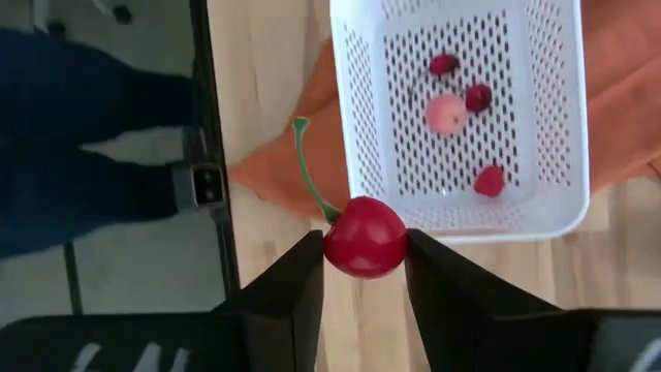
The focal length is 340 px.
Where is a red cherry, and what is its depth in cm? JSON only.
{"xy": [364, 238], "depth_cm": 9.8}
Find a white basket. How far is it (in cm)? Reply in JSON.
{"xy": [354, 123], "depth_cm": 25.8}
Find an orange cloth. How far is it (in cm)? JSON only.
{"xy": [276, 169], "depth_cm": 32.2}
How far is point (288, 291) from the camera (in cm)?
6.5
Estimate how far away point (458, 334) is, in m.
0.068
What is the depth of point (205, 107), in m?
0.384
